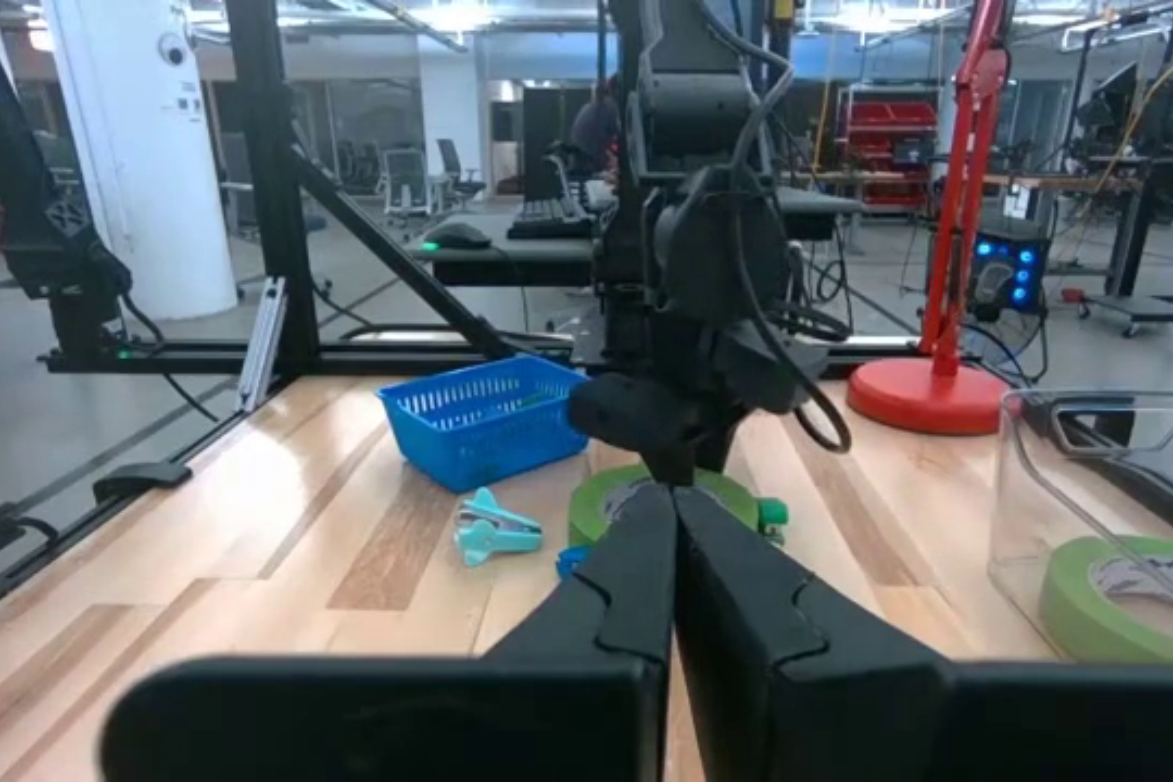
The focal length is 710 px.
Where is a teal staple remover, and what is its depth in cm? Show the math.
Location: (496, 531)
Edge pixels: (455, 533), (520, 516)
Span in pixels = √((520 − 455)² + (533 − 516)²) = 67 px
Real span ≈ 4.3 cm
Distance = focal length × real span / span in pixels = 710 × 4.3 / 67 = 45.6 cm
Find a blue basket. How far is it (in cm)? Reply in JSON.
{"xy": [481, 426], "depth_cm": 49.6}
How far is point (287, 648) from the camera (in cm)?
35.7
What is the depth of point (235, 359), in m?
0.770
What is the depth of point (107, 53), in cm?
317.3
